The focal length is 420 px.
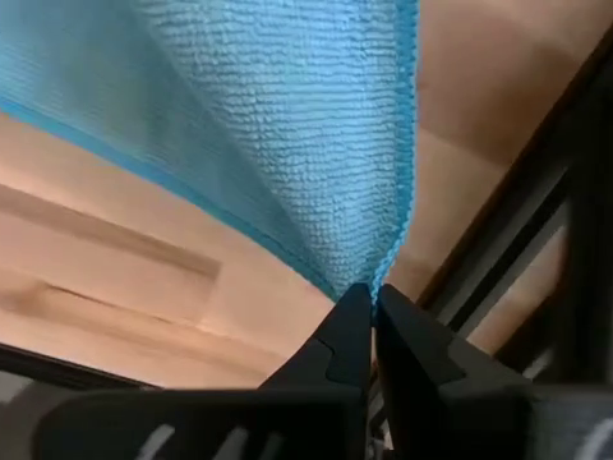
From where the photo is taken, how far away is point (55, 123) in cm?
14.8

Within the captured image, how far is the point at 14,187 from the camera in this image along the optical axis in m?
0.170

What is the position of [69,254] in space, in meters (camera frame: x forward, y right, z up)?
(0.186, -0.102, -0.011)

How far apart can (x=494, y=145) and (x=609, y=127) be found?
3.6 cm

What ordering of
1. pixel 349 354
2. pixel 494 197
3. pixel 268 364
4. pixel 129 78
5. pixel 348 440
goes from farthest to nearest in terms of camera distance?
1. pixel 268 364
2. pixel 494 197
3. pixel 129 78
4. pixel 349 354
5. pixel 348 440

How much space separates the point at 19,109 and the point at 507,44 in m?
0.166

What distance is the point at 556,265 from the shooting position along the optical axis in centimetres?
17.0

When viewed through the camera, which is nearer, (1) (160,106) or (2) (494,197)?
(1) (160,106)

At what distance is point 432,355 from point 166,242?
0.139 metres

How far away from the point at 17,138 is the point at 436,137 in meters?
0.155

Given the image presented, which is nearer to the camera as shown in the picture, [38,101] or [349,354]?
[349,354]

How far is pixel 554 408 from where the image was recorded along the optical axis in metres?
0.033

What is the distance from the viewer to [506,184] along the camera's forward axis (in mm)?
156

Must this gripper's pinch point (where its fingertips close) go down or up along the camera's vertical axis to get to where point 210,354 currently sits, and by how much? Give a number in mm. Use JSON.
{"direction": "down", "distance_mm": 44}

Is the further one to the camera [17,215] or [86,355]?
[86,355]

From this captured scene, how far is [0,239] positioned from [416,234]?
0.177 metres

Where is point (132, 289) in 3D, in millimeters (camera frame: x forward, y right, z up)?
(194, -79, -27)

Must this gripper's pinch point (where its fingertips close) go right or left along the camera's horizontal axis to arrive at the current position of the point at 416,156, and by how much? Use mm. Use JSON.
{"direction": "right", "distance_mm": 24}

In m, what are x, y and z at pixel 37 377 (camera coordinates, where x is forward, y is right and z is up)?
(0.227, -0.142, -0.078)

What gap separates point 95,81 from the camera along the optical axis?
14.0cm

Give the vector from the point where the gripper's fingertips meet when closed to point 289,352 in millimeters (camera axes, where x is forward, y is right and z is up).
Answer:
(102, -26, -43)

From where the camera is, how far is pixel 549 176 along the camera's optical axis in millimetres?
146

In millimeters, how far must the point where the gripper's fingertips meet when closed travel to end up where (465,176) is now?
76

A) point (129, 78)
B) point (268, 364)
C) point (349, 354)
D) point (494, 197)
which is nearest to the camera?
point (349, 354)

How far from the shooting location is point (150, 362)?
219 mm

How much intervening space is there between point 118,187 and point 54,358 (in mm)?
115

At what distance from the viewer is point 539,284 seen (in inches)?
6.95
